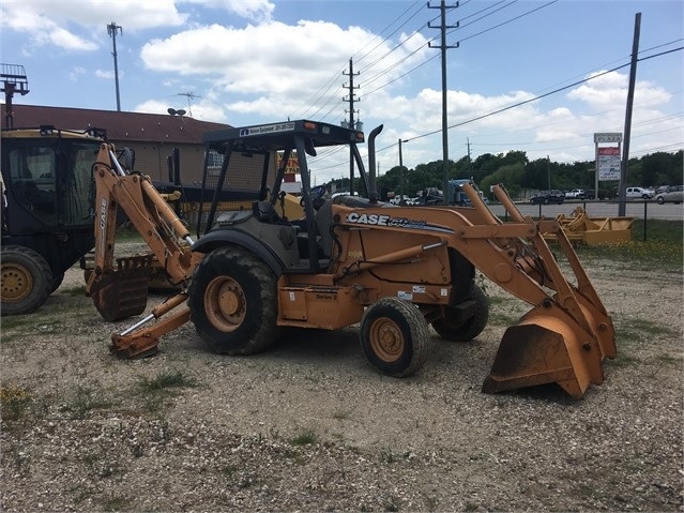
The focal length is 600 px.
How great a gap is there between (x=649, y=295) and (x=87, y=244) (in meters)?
9.72

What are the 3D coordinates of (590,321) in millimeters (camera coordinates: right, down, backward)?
(2263, 595, -5500)

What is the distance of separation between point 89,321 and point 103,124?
3357 cm

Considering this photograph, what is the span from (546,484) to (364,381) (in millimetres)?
2371

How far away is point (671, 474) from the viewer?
3846 mm

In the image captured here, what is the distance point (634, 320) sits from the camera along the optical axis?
27.3ft

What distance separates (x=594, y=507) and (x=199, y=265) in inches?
195

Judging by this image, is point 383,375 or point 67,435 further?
point 383,375

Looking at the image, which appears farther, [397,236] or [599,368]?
[397,236]

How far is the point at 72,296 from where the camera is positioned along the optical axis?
37.9 ft

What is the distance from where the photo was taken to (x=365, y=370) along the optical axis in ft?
20.5

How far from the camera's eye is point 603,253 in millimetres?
16172

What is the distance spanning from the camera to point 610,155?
51688mm

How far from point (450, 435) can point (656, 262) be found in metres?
11.9

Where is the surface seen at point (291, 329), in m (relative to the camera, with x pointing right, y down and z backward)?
(-0.63, 0.92, -7.60)

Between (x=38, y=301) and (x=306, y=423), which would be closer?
(x=306, y=423)

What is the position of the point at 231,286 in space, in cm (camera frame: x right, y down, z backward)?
(-126, 34, -689)

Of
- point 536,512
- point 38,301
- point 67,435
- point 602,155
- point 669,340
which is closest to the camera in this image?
point 536,512

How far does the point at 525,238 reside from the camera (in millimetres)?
5590

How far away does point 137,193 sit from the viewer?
8.31 metres

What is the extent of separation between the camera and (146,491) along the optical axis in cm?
377

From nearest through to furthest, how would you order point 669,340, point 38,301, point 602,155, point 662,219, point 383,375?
point 383,375, point 669,340, point 38,301, point 662,219, point 602,155

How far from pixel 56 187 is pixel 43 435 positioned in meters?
6.40
